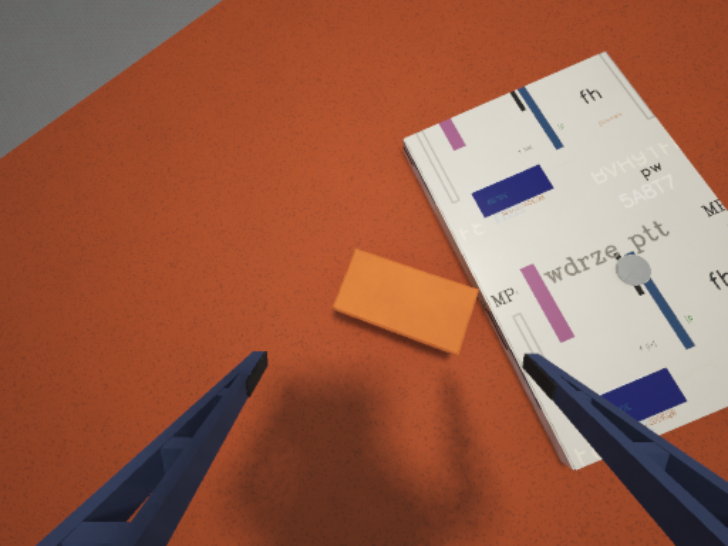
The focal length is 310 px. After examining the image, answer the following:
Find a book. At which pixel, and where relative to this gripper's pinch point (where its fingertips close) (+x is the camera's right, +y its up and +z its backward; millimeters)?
(563, 233), offset (122, 56, -100)

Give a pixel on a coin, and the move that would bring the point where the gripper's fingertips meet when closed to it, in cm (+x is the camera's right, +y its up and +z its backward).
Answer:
(633, 270), offset (15.9, 3.1, -8.9)

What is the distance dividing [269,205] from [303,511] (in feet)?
0.71

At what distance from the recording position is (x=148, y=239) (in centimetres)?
25.5

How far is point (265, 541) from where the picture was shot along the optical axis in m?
0.20

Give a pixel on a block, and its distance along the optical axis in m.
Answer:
(405, 300), 0.195 m

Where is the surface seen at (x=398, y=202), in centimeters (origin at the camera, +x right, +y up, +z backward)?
(2.7, 5.4, -24.0)

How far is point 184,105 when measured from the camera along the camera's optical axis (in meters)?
0.28

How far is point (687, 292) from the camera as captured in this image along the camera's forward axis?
0.19 meters

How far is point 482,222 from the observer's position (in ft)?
0.71

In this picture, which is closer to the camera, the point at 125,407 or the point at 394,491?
the point at 394,491

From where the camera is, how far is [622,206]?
208 mm

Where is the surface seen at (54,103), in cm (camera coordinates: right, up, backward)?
(-135.0, 74.2, -137.0)

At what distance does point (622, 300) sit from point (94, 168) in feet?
1.38

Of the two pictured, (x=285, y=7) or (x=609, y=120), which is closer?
(x=609, y=120)

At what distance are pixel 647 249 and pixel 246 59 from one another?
348mm

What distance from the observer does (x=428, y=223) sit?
0.23 m

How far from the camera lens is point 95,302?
9.76 inches

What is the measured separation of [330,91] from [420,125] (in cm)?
8.3

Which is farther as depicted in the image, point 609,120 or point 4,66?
point 4,66
